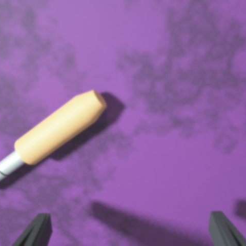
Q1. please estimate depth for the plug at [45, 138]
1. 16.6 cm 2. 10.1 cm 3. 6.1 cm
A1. 2. 10.1 cm

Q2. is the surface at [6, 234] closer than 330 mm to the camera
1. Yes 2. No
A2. 1. Yes

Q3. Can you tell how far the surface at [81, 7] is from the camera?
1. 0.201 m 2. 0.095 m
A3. 2. 0.095 m

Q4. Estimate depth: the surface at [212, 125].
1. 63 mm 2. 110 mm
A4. 2. 110 mm

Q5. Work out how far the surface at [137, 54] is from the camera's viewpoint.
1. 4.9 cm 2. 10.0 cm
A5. 2. 10.0 cm

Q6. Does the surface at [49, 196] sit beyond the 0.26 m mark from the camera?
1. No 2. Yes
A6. 1. No

